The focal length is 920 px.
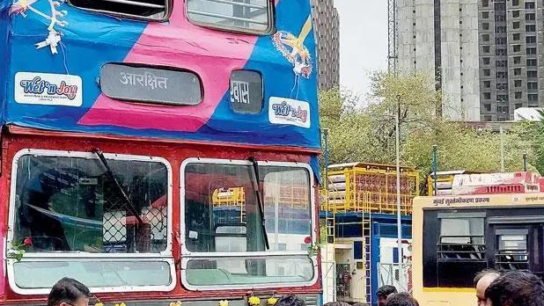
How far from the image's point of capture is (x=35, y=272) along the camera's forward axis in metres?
5.99

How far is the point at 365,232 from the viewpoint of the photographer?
85.8 feet

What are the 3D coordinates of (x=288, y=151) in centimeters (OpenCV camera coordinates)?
(13, -1, 736)

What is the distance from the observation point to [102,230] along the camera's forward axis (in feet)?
20.9

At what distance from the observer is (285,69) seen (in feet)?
24.9

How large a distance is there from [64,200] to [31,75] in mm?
886

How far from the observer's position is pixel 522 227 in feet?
46.8

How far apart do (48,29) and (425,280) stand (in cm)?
1013

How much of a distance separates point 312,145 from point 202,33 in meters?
1.27

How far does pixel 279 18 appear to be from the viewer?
25.2 feet

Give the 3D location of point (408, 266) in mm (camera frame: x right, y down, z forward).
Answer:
(3582, 2999, 24494)

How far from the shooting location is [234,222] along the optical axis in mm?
6965

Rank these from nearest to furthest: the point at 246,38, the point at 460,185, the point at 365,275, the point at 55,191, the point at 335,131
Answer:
1. the point at 55,191
2. the point at 246,38
3. the point at 460,185
4. the point at 365,275
5. the point at 335,131

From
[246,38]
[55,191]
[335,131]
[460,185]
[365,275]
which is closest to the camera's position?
[55,191]

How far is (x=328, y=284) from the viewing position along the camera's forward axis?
2384 cm

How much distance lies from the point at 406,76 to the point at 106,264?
154 feet

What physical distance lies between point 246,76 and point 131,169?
135 cm

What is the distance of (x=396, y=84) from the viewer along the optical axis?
167ft

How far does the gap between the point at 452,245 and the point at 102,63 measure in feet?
31.8

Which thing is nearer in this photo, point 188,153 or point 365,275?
point 188,153

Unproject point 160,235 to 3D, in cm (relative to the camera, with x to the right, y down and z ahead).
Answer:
(-80, 59, 659)

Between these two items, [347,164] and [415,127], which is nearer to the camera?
[347,164]

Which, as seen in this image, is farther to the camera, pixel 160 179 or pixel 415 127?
pixel 415 127
